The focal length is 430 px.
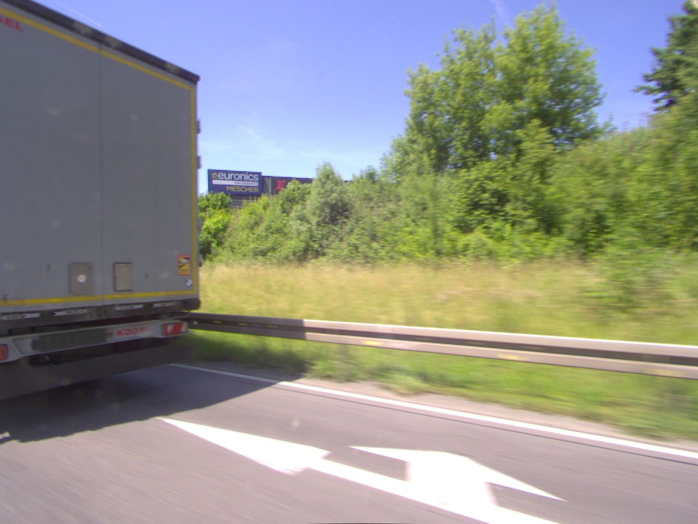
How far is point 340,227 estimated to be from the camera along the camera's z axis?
26860 millimetres

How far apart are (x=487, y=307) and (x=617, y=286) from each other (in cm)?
229

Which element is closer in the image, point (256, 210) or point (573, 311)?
point (573, 311)

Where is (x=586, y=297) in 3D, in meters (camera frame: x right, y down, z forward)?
(4.62, 0.66, 8.23)

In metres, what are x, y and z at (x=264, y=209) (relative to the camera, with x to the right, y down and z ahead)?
(-6.89, -4.11, 35.25)

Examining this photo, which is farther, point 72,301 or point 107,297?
point 107,297

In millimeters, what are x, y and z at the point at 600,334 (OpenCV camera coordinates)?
(4116, 1136, 6901)

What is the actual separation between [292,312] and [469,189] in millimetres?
13528

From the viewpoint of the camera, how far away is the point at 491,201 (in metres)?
20.1

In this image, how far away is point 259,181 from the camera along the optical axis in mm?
59352

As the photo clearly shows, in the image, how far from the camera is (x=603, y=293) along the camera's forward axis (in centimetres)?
739

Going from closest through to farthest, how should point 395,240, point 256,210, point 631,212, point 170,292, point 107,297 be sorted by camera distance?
1. point 107,297
2. point 170,292
3. point 631,212
4. point 395,240
5. point 256,210

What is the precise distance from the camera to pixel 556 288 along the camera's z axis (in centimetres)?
879

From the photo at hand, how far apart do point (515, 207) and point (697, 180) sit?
6.15m

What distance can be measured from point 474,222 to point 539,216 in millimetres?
2859

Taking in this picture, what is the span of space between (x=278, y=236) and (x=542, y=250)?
1809cm

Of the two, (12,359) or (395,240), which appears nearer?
(12,359)

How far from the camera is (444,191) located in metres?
23.4

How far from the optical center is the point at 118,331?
534cm

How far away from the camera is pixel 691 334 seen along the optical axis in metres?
6.46

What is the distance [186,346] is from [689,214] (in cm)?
1681

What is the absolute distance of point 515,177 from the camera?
66.0 ft

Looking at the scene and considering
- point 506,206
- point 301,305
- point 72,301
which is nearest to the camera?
point 72,301
